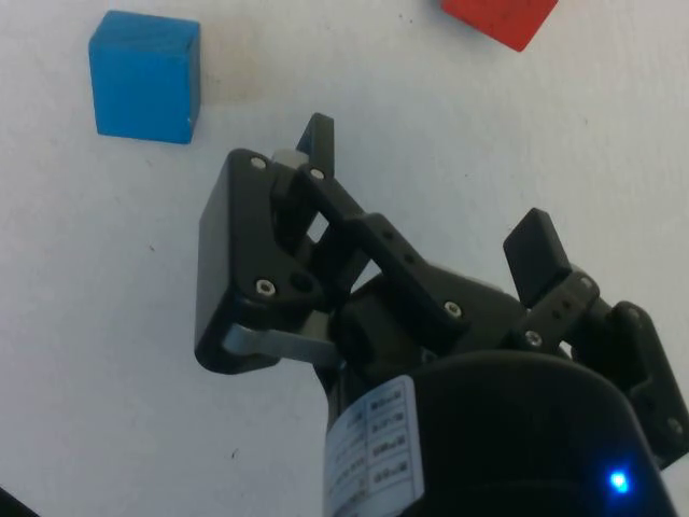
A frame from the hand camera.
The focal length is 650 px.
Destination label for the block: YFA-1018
> So which is further, the point at (617,185) or the blue cube at (145,74)?
The point at (617,185) is deeper.
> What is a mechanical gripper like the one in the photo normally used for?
Grasping and moving objects.
> Distance, the blue cube at (145,74) to the red cube at (500,21)?
Best guess: 18 centimetres.
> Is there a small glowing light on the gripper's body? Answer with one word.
Yes
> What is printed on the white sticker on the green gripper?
The gripper is black, not green.
> What's the range from the camera to the point at (630,127)?
42 centimetres or so.
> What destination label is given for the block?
YFA-1018
> Estimate the distance that separates the point at (595,150) and the point at (209,379).
approx 35 centimetres
